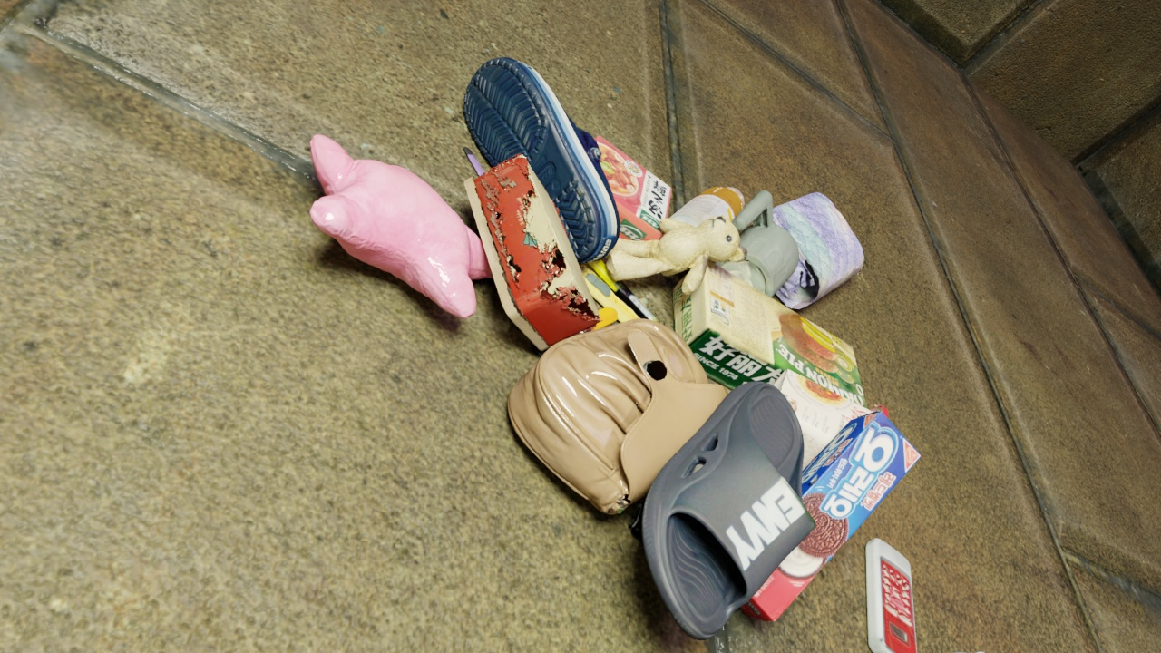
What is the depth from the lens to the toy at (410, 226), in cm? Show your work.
Edges: (316, 173), (490, 275)
Real size across the line of sight ≈ 17.1 cm
Size in the image = √((490 - 316)² + (275 - 173)²) = 202 px
Focal length ≈ 830 px
Distance = focal length · real size / size in the image = 830 · 17.1 / 202 = 70.3 cm
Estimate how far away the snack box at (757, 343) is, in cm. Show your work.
Edges: (673, 296), (864, 405)
Real size across the line of sight ≈ 24.9 cm
Size in the image = √((864 - 673)² + (405 - 296)²) = 220 px
Distance = focal length · real size / size in the image = 830 · 24.9 / 220 = 93.9 cm
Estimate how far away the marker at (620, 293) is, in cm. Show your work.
Edges: (591, 261), (646, 319)
Real size across the line of sight ≈ 8.5 cm
Size in the image = √((646 - 591)² + (319 - 261)²) = 80 px
Distance = focal length · real size / size in the image = 830 · 8.5 / 80 = 88.2 cm
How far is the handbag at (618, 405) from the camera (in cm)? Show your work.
Edges: (678, 334), (554, 474)
Real size across the line of sight ≈ 16.1 cm
Size in the image = √((678 - 554)² + (474 - 334)²) = 187 px
Distance = focal length · real size / size in the image = 830 · 16.1 / 187 = 71.5 cm
